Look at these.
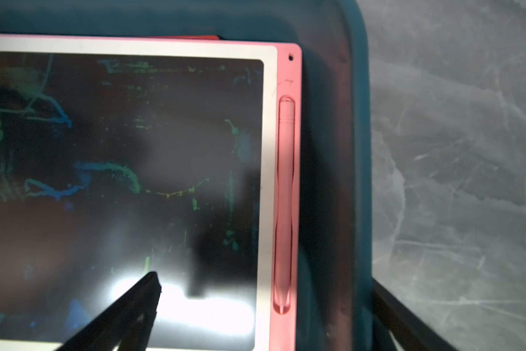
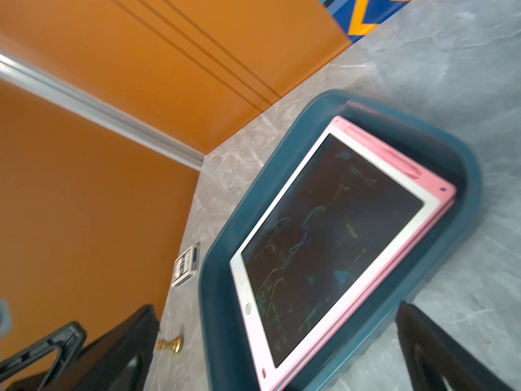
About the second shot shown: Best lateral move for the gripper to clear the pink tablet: left.
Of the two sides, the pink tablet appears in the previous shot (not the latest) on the left.
